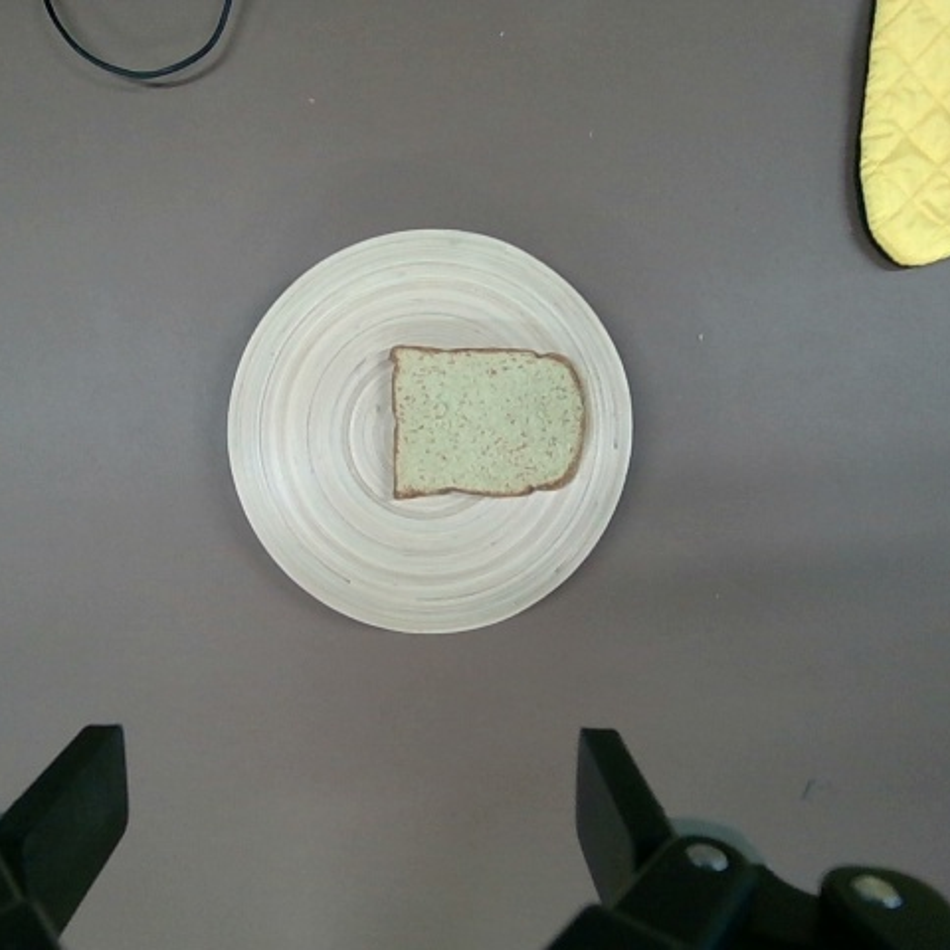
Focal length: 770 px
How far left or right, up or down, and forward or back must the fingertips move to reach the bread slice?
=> right by 75 mm; up by 73 mm; forward by 422 mm
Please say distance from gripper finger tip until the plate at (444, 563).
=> 438 mm
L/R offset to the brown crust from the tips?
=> right by 138 mm
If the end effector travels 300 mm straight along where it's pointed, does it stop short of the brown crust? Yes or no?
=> yes
